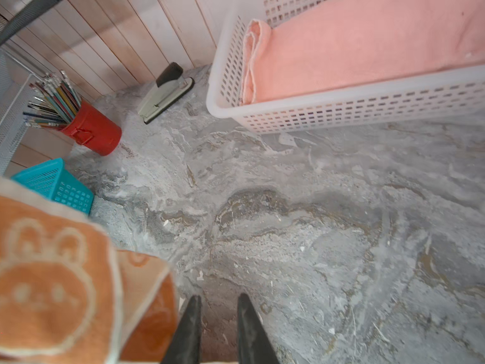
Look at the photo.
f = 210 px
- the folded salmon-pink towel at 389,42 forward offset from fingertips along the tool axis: 10.2 in
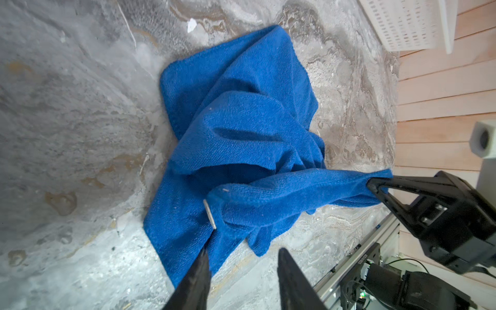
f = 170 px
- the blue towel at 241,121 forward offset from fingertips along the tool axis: 3.0 in
